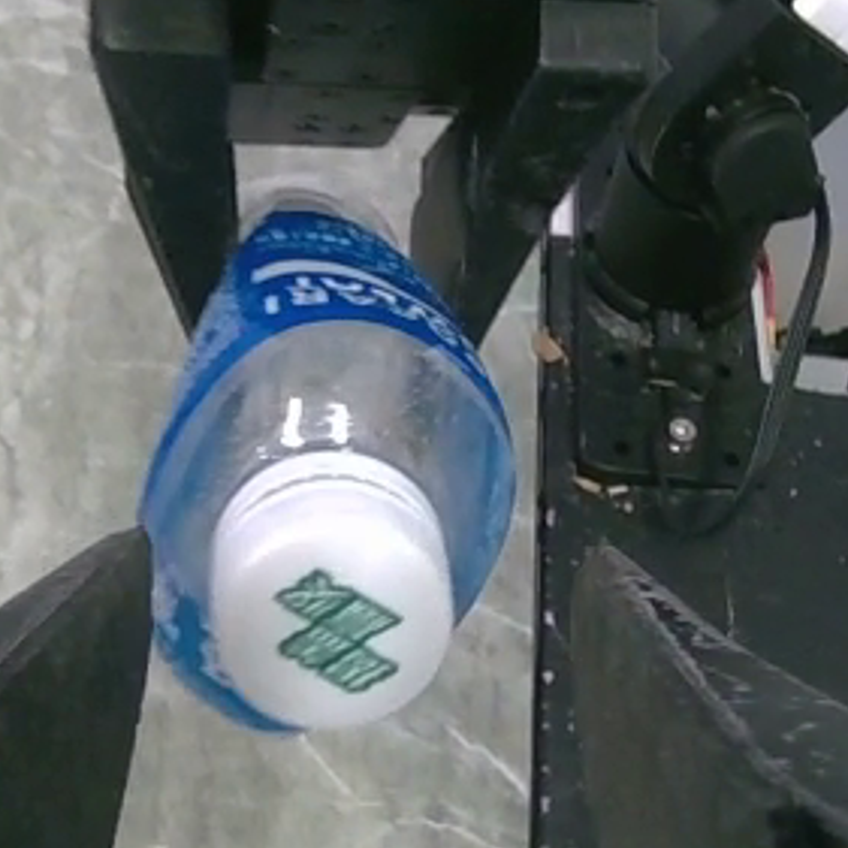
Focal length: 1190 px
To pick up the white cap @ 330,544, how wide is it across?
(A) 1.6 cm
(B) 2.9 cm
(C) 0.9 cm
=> B
